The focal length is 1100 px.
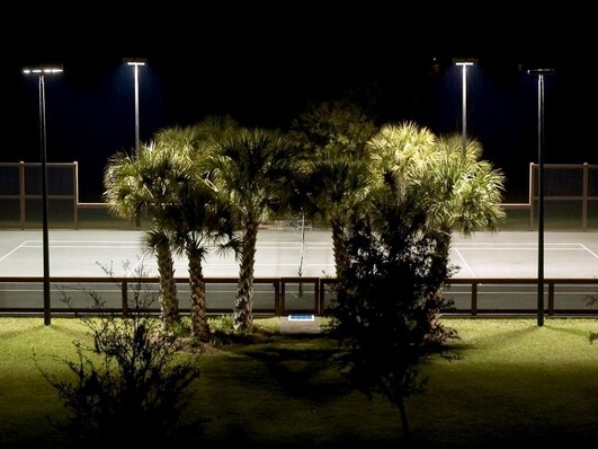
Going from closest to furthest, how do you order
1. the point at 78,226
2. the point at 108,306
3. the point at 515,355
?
1. the point at 515,355
2. the point at 108,306
3. the point at 78,226

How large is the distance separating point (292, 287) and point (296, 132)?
777 inches

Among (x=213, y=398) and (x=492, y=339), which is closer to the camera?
(x=213, y=398)

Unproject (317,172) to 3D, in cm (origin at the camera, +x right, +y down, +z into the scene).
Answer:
(38, -112, 2339)

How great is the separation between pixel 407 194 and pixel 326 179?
5.75 ft

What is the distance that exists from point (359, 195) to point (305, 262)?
537 inches

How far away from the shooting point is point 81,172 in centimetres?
7382

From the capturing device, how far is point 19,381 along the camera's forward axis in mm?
20215

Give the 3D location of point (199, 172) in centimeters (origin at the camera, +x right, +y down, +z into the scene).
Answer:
(-210, -111, 2326)

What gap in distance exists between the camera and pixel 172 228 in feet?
74.9

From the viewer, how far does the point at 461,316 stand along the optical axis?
86.8 ft

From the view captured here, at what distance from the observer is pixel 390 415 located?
58.8 ft

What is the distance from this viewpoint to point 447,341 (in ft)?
78.6

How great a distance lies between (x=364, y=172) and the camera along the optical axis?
23.2m

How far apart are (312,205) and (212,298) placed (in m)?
6.67

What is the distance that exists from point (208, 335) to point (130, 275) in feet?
32.1

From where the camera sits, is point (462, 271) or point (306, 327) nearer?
point (306, 327)

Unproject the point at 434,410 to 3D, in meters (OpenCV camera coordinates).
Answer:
(2.26, 3.10, 18.36)

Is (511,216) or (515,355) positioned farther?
(511,216)

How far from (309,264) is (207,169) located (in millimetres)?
13468

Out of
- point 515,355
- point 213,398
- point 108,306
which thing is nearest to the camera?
point 213,398

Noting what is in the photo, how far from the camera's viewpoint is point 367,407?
1841 centimetres

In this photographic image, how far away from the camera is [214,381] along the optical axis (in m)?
20.3
